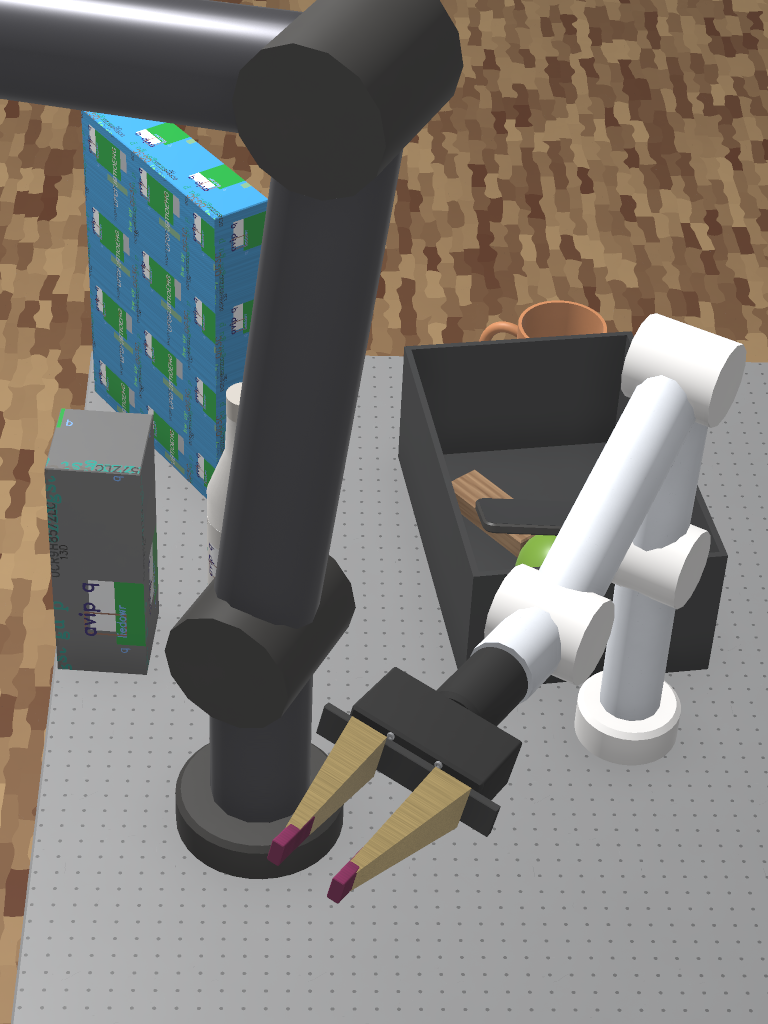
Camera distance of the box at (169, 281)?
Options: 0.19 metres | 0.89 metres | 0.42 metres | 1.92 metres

1.92 metres

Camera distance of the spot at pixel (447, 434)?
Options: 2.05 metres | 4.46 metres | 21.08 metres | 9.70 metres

2.05 metres

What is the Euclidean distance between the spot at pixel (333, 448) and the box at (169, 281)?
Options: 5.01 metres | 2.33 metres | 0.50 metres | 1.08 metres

0.50 metres

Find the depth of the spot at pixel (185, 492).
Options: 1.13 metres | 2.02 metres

2.02 metres

